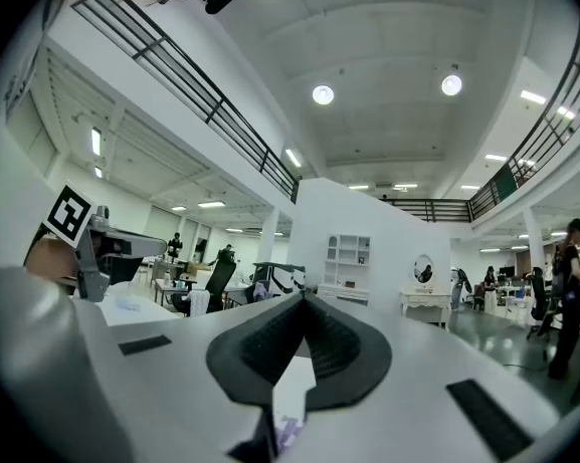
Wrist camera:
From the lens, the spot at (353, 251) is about 175 in away.
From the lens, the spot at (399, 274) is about 150 in away.
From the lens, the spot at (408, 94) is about 107 in away.
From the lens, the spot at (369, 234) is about 173 in away.
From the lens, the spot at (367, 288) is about 158 in away.
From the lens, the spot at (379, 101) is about 131 in away.
